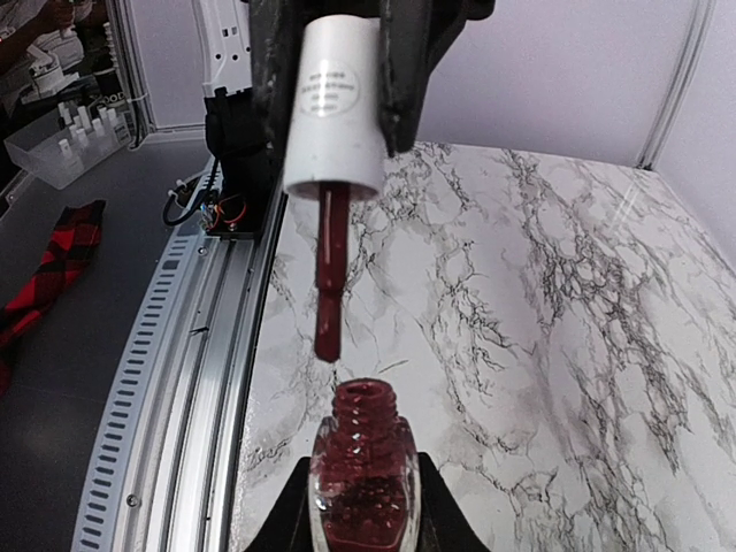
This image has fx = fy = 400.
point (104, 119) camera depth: 55.9 centimetres
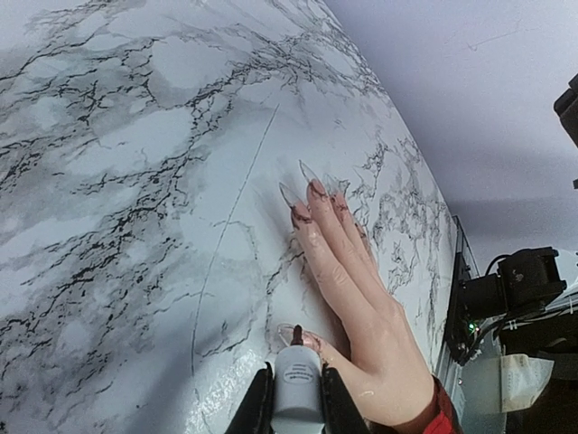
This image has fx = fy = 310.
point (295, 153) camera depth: 21.0 centimetres
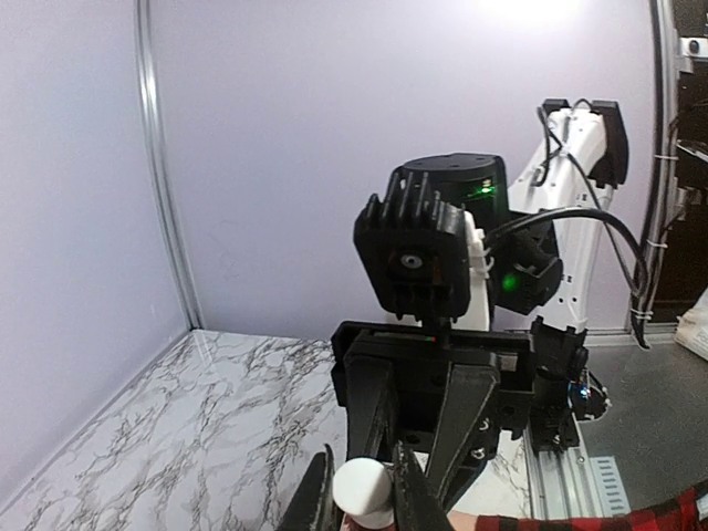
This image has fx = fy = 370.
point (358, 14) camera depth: 54.5 centimetres
